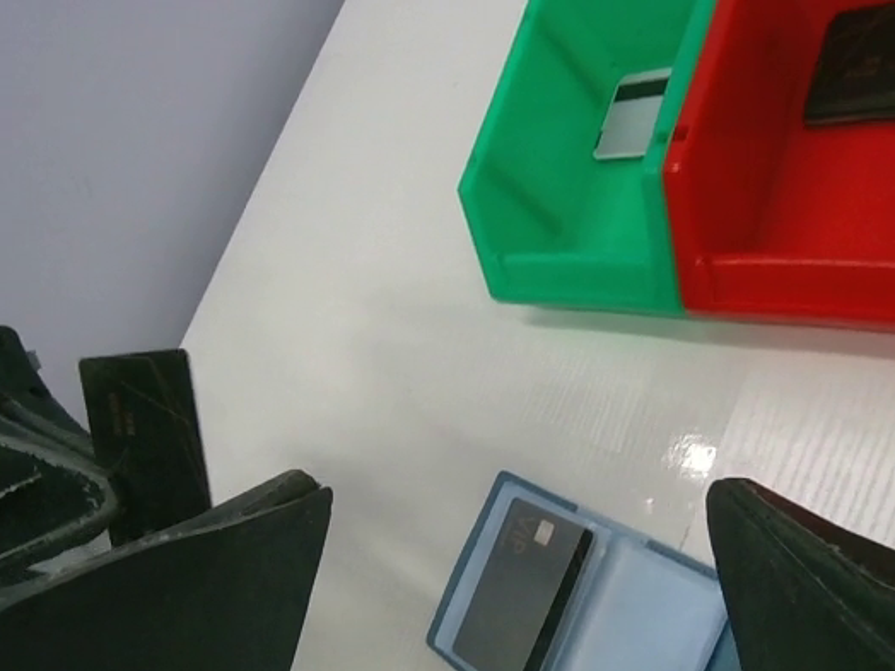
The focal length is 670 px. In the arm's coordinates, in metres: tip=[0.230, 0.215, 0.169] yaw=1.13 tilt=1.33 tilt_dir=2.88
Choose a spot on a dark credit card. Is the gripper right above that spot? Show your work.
Dark credit card: pixel (525, 588)
Spot straight below the gripper: (763, 579)
Offset right in the image ≈ -0.114 m
Offset up in the image ≈ 0.005 m
Image right, in the arm's axes = (cos(yaw), sin(yaw)) = (cos(1.13), sin(1.13)) = (0.427, 0.904)
Image up, in the arm's axes = (-sin(yaw), cos(yaw)) = (-0.904, 0.427)
Move = offset right × image right + offset up × image up = -0.114 × (0.427, 0.904) + 0.005 × (-0.904, 0.427) = (-0.053, -0.101) m
Goal = tip + move = (0.230, 0.215) + (-0.053, -0.101) = (0.177, 0.114) m
Length of the move = √((-0.053)² + (-0.101)²) = 0.114 m
Lined up (within 0.02 m)? 0.114 ≥ 0.02, so no
